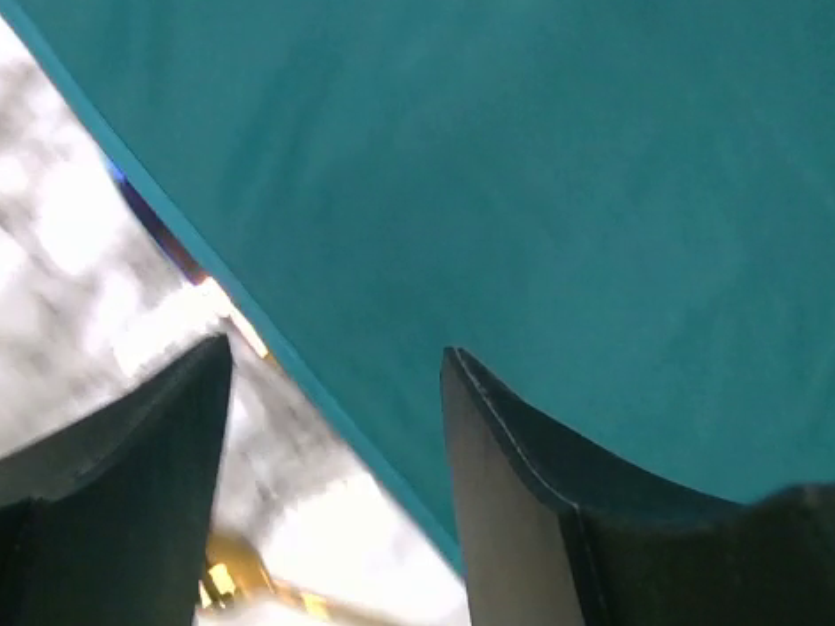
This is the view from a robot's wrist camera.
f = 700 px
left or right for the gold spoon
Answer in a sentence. In the photo, the gold spoon is found to the left of the gripper.
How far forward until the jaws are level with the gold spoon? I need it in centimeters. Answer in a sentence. The forward distance from the fingertips along the tool axis to the gold spoon is 0.8 centimetres.
